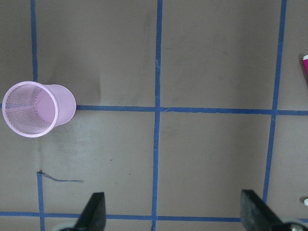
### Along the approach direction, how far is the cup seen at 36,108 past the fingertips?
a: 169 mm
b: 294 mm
b

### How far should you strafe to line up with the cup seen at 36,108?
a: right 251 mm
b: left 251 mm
b

